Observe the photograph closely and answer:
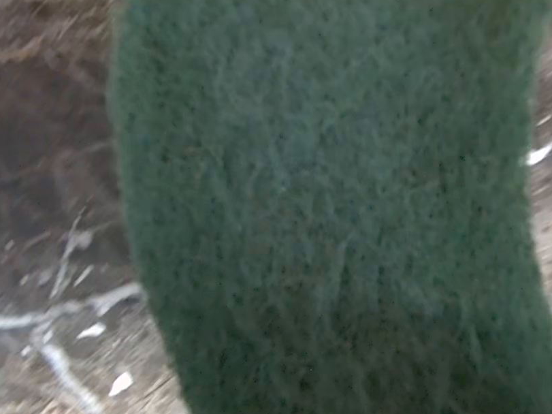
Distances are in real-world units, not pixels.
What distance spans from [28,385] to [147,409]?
0.154 ft

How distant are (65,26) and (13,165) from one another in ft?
0.188

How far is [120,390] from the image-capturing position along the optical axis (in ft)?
0.676

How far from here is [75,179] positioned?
8.36 inches

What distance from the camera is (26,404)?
21.2 centimetres

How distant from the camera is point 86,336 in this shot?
0.209m

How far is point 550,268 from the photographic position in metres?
0.177

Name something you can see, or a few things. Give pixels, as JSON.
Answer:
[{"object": "dark-green sponge", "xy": [341, 231]}]

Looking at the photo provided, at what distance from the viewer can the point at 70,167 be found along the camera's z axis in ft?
0.698

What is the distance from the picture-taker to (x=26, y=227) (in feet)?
0.705

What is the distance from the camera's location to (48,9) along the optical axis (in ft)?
0.710

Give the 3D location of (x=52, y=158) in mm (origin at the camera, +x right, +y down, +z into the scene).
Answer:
(-86, -19, 214)

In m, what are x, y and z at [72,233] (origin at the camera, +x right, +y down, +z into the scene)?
(-0.078, 0.010, 0.212)

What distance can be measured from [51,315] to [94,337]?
0.019m
